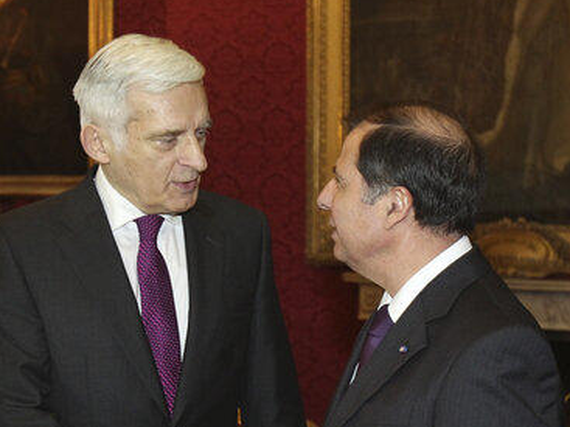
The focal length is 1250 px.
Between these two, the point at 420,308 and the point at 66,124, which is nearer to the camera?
the point at 420,308

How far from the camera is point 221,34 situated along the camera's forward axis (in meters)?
7.66

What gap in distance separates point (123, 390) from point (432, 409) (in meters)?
0.67

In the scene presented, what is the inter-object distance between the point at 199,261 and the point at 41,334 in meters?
0.34

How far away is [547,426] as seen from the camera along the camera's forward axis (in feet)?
5.94

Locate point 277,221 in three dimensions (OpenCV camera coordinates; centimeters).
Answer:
(-5, 5, 759)

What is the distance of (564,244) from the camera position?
22.1 ft

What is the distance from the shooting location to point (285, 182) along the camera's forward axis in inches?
297

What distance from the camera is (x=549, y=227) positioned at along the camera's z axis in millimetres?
6769

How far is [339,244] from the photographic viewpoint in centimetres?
207

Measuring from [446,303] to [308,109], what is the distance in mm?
5452

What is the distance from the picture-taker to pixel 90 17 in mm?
7926

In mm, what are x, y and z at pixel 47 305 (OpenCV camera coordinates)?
(-436, 168, 2278)

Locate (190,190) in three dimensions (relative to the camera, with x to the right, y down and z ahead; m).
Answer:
(-0.18, -0.04, 2.37)

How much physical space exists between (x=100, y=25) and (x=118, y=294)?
5.82 meters

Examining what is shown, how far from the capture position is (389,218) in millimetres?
1965

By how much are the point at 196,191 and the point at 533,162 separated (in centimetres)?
464

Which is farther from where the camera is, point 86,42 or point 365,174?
point 86,42

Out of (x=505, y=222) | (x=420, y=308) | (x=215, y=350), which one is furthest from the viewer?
(x=505, y=222)

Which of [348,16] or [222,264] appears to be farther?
[348,16]

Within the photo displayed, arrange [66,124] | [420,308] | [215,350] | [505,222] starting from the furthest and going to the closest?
[66,124] > [505,222] > [215,350] > [420,308]

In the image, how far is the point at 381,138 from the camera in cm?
197

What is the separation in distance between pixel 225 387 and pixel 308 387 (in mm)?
5125
